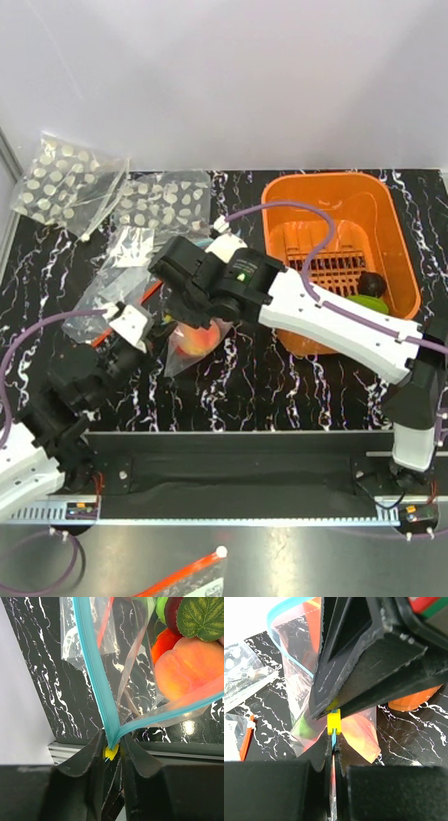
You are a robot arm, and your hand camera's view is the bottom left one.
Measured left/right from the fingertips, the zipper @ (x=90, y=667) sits 15 mm left.
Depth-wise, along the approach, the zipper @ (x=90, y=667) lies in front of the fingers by 22 mm.
